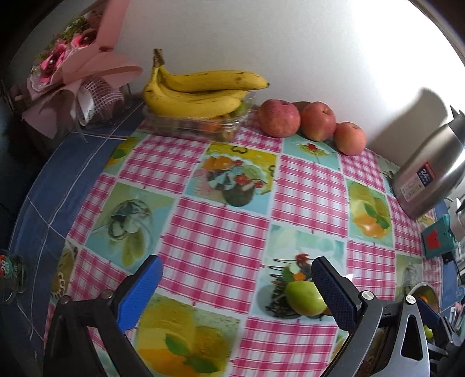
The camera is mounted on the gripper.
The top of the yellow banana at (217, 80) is 3.8 inches above the tabletop.
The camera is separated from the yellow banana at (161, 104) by 9.4 inches.
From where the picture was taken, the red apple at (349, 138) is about 10.9 inches away.
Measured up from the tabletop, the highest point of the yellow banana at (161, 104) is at 3.5 inches.
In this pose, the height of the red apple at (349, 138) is 2.2 inches.
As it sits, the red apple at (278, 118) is 2.3 inches tall.
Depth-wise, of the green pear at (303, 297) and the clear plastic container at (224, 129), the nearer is the green pear.
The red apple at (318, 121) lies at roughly 11.0 inches from the camera.
